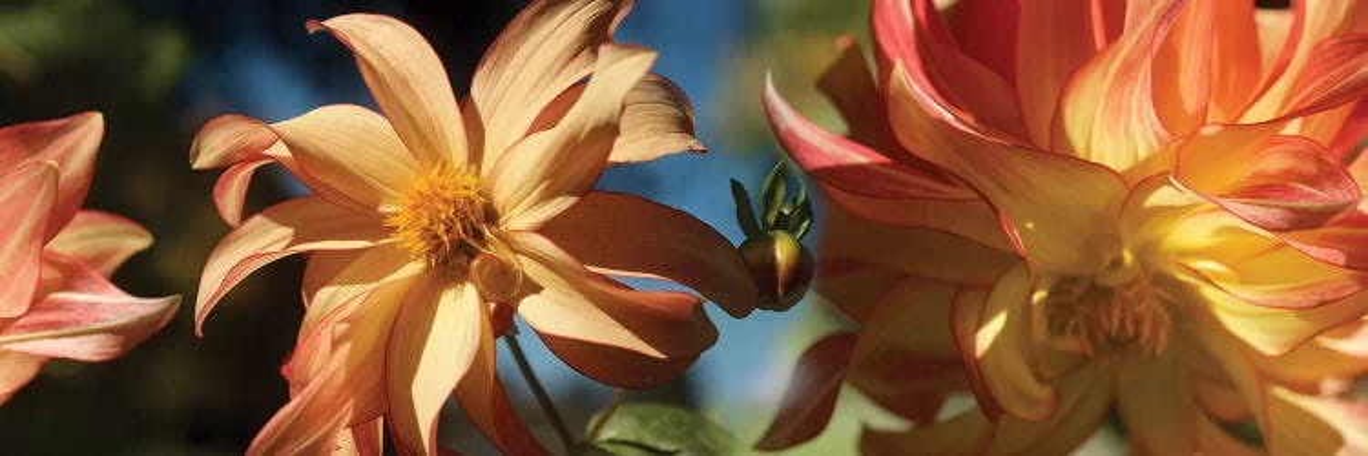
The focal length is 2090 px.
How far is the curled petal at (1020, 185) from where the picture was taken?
15.6 in

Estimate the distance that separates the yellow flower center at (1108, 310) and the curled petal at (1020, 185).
1.6 in

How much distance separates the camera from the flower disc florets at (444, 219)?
15.4 in

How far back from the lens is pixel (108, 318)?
16.1 in

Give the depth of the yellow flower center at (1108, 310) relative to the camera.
16.6 in

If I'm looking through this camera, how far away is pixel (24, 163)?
16.5 in

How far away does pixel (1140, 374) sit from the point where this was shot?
17.1 in

